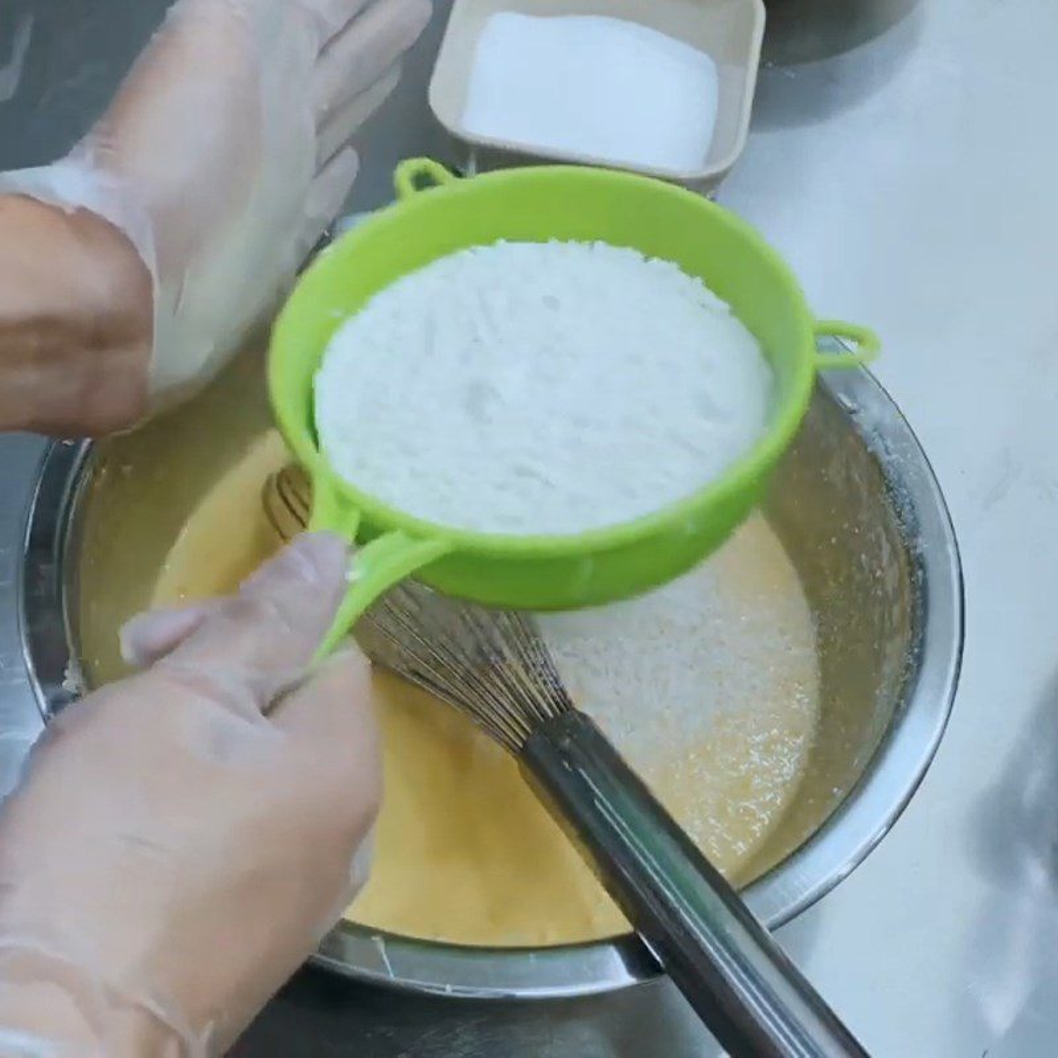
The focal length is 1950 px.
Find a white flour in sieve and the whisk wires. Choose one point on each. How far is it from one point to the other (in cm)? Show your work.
White flour in sieve: pixel (541, 389), depth ≈ 65.1 cm
Whisk wires: pixel (467, 659), depth ≈ 69.2 cm
Difference in the image plane ≈ 9.7 cm
Depth difference = 69.2 - 65.1 = 4.1 cm
Straight-line distance = √(difference in the image plane² + depth difference²) = √(9.7² + 4.1²) = 10.5 cm
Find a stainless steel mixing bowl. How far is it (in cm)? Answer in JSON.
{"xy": [821, 525], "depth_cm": 74.3}
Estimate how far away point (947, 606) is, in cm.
66.7
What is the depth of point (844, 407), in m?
0.71
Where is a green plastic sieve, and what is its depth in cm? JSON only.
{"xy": [544, 217], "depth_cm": 69.4}
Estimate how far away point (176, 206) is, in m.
0.67
